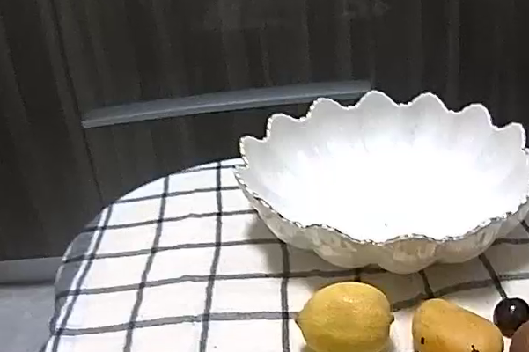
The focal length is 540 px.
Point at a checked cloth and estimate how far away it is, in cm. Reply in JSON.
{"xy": [168, 330], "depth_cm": 41.0}
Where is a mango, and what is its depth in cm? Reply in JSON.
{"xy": [456, 336], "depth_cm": 32.4}
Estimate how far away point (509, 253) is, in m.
0.440
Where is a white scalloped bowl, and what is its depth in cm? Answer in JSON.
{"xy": [388, 180], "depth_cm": 56.3}
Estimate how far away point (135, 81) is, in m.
1.015
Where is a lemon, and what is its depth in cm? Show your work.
Pixel: (346, 321)
Endpoints: (296, 322), (392, 322)
Span in the image = 392 - 296 = 96 px
Physical span ≈ 6.4 cm
Depth = focal length · physical span / span in the image = 540 · 6.4 / 96 = 36.0 cm
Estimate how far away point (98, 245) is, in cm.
52.9
